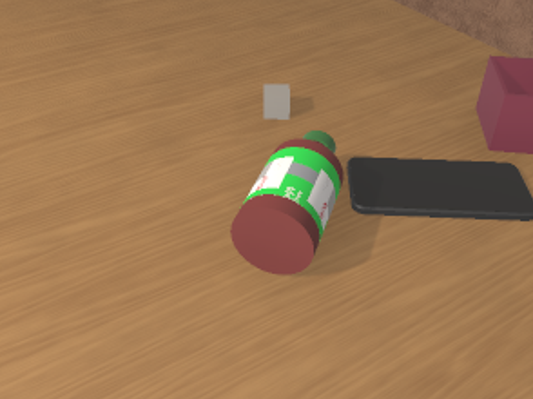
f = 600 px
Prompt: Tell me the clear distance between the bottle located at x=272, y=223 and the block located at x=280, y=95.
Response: 3 in

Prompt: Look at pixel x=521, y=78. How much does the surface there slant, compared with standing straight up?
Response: 0°

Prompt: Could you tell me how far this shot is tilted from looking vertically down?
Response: 50°

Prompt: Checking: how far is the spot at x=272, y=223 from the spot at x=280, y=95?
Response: 8 in

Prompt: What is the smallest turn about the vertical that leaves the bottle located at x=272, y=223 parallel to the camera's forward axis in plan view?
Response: 18°

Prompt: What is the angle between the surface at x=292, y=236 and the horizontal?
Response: 90°

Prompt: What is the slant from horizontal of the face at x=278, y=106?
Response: 87°

